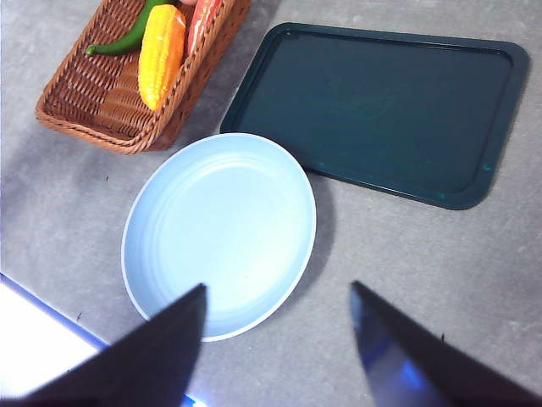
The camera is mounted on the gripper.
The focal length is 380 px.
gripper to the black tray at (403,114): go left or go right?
Going by the photo, right.
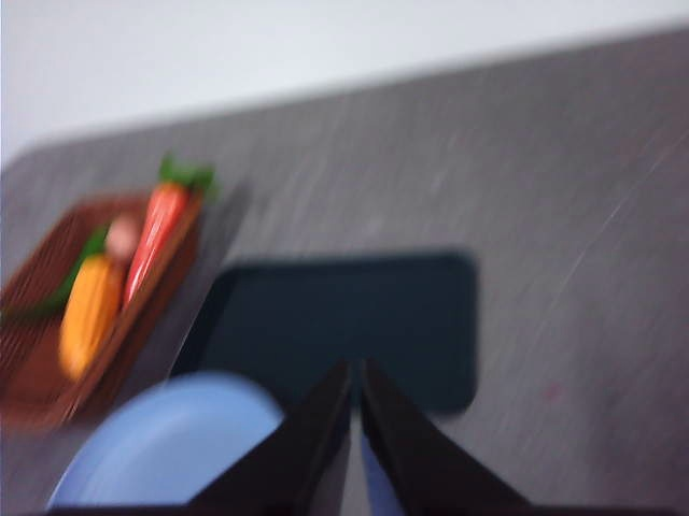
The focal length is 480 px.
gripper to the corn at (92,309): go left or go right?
Going by the photo, left.
